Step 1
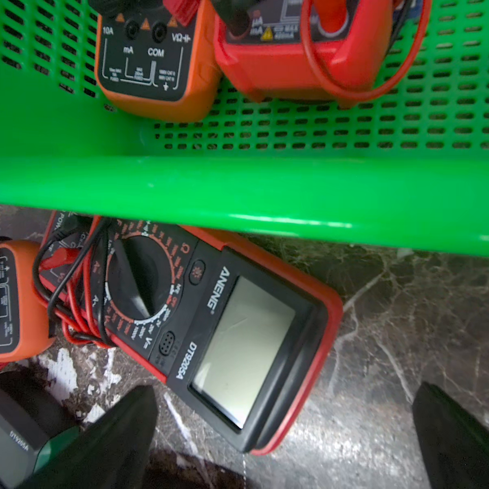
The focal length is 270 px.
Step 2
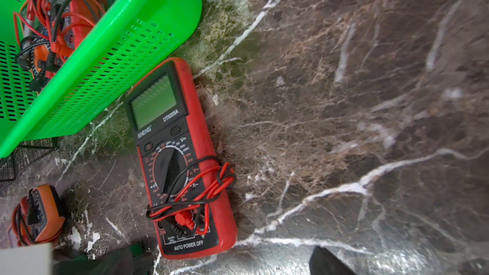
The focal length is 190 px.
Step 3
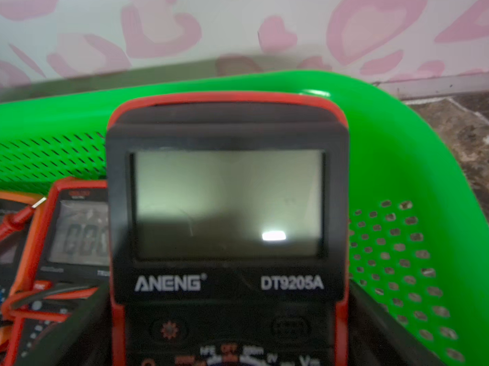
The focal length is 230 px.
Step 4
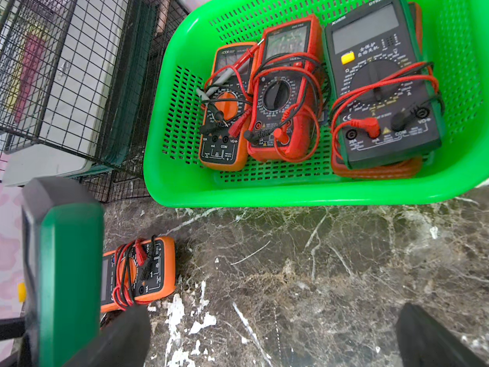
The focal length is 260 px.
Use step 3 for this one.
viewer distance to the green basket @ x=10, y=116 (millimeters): 136
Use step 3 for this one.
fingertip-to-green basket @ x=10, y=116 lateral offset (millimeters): left 131
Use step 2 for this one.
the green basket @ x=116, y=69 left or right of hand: left
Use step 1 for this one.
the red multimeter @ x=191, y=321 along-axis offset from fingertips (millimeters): 49
